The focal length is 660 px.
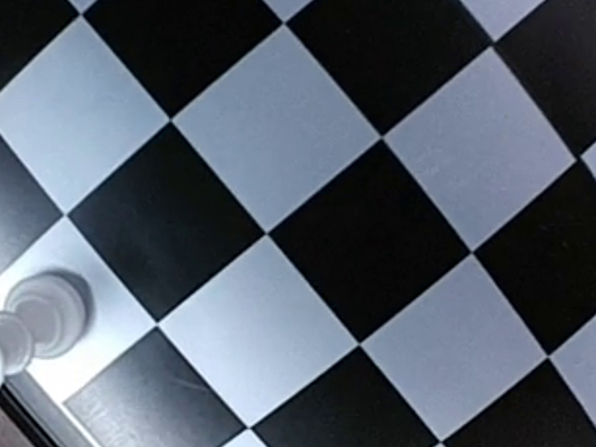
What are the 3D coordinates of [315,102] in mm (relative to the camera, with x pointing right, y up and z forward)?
(4, 25, 137)

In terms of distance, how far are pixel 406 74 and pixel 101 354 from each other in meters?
0.091

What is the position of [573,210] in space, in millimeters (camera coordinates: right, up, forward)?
(62, 3, 139)

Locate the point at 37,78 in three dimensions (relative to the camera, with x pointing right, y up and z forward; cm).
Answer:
(-5.7, 3.2, 13.6)

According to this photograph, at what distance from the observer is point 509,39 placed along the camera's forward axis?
135 millimetres

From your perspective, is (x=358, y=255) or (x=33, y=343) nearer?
(x=33, y=343)

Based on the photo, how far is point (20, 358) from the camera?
113mm

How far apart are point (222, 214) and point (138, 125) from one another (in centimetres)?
2.6

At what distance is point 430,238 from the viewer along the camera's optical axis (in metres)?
0.140

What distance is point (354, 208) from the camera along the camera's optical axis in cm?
13.9

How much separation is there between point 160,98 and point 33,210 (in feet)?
0.125

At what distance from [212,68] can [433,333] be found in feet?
0.244

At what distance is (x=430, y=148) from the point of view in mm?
138

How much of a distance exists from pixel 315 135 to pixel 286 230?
21 millimetres

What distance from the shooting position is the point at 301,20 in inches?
5.31

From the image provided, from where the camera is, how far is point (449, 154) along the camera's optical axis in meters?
0.138

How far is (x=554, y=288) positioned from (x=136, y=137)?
0.322 ft

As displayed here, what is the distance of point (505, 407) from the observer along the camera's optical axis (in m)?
0.144

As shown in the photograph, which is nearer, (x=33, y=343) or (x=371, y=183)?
(x=33, y=343)

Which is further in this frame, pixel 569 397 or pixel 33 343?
pixel 569 397

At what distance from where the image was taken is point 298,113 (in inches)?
5.39
